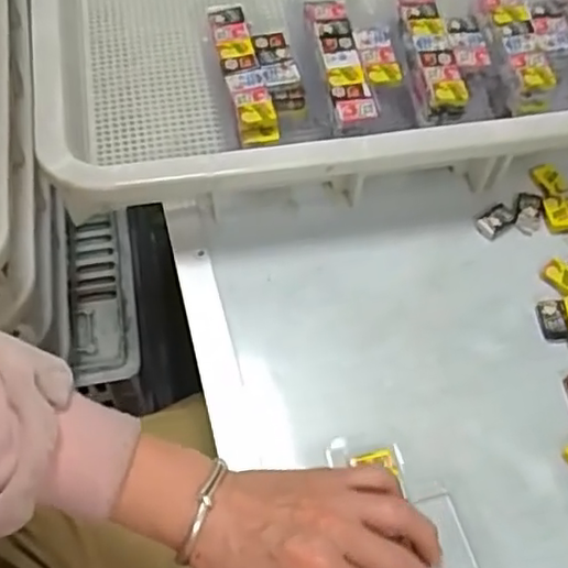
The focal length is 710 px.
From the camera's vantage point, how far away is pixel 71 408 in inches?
14.33

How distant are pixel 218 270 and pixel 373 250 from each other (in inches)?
4.44

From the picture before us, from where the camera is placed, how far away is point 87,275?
2.532ft

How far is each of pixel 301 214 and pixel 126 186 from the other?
0.136 meters

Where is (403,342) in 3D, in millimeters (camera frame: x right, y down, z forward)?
(79, 40, 476)

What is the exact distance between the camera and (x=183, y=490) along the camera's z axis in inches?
14.47

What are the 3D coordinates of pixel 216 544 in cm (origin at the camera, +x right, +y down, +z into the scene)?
(-3.5, 13.4, 36.1)

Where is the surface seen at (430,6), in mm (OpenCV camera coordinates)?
(110, -207, 545)

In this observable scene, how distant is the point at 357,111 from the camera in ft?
1.599

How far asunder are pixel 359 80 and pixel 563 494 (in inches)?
11.83

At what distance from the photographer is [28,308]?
54.1cm

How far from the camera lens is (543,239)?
0.520 metres

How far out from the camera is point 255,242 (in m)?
0.522

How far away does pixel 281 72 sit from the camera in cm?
51.9

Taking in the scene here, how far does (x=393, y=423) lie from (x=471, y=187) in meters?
0.204

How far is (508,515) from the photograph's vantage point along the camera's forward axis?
0.416 metres
